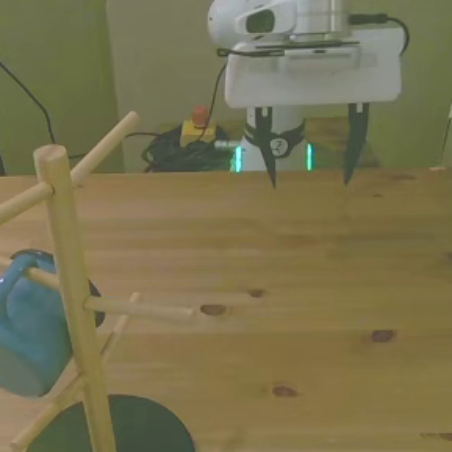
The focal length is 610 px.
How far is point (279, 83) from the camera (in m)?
0.699
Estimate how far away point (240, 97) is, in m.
0.707
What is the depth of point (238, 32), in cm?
67.3
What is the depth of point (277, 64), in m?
0.695
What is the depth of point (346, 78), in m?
0.693
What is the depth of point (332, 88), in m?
0.698
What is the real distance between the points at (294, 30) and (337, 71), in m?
0.072
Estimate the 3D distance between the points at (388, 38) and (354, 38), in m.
0.037
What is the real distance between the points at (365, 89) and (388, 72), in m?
0.031
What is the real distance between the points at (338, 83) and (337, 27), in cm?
6.6
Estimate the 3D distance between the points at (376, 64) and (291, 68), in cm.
9.3
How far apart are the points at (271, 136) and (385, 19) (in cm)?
17.9
